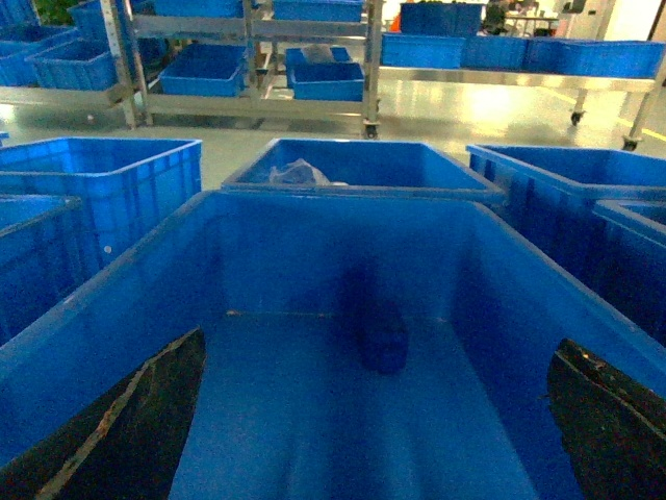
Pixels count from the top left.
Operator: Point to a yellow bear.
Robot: not in this picture
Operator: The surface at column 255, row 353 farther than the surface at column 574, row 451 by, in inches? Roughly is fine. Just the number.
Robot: 15
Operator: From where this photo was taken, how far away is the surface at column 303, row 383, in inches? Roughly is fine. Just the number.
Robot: 17
